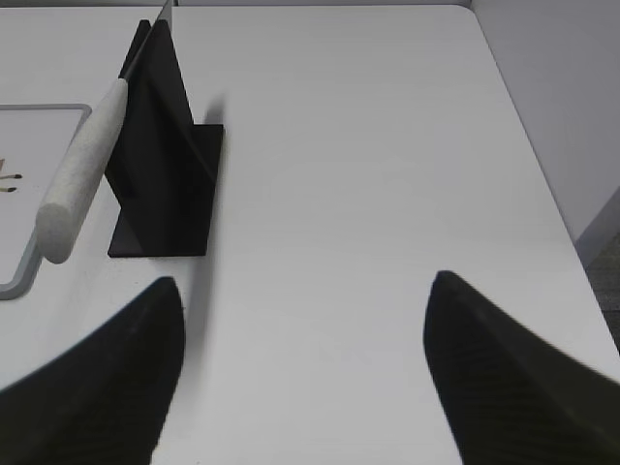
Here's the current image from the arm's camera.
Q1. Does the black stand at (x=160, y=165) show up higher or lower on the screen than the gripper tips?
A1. higher

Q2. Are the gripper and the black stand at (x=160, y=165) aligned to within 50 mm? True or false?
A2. false

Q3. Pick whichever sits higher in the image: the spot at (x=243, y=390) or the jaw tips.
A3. the jaw tips

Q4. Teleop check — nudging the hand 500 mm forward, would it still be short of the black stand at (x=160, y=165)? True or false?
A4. false

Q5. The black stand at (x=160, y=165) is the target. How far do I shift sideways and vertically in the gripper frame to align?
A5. left 107 mm, down 42 mm

